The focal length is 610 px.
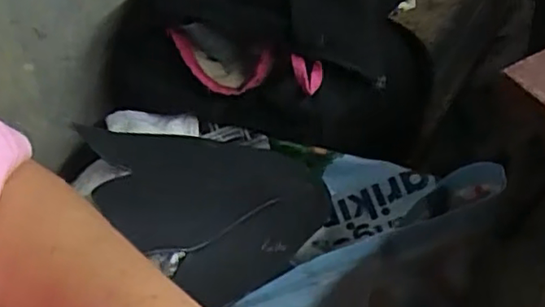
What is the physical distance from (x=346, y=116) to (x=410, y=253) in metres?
0.173

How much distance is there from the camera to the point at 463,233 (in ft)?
1.682

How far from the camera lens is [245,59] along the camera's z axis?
2.178 ft

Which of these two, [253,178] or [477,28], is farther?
[477,28]

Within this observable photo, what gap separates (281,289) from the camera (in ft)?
1.603

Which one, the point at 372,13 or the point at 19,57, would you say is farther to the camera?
the point at 372,13

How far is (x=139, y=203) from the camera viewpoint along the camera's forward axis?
53.6cm

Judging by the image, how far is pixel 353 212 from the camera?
595mm

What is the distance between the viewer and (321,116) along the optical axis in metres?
0.623

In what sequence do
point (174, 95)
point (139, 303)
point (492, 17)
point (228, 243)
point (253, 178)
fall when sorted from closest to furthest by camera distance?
point (139, 303) < point (228, 243) < point (253, 178) < point (174, 95) < point (492, 17)

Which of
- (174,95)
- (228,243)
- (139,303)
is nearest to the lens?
(139,303)

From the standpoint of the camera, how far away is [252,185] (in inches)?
23.14

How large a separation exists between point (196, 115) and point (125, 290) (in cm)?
38.8

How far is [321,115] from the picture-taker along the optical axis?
623 mm

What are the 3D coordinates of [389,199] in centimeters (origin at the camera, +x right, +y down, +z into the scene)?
(11.1, 4.3, 58.4)

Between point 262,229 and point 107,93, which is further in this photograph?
point 107,93

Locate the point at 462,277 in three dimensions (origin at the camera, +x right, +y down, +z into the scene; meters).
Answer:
(0.166, 0.108, 0.537)

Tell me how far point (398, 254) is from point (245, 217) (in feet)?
0.444

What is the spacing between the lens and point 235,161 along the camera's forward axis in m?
0.615

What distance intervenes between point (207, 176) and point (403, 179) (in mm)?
188

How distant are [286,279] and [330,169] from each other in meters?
0.160

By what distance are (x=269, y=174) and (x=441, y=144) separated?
0.233 metres

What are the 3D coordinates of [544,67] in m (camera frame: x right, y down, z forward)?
(0.153, -0.048, 0.339)
